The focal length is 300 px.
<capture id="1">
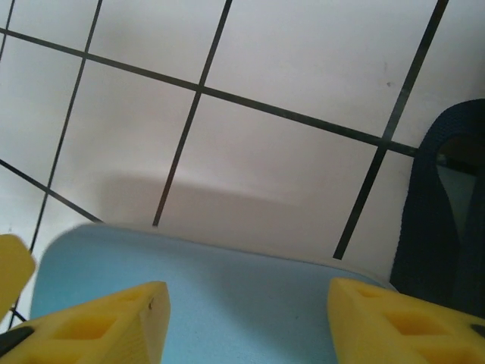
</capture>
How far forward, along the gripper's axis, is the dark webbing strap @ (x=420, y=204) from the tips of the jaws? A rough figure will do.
3 cm
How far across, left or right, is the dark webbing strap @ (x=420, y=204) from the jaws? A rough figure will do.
7 cm to the right
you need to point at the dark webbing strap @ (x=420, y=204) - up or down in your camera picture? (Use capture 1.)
up
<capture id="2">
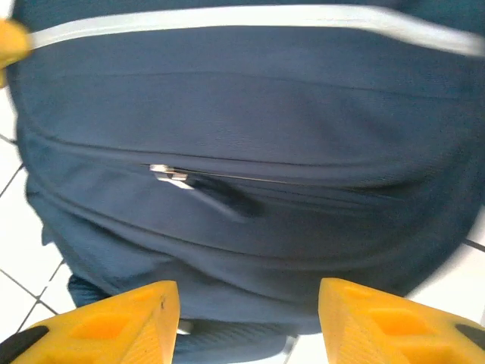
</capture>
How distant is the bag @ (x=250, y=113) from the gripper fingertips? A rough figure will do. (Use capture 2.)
7 cm
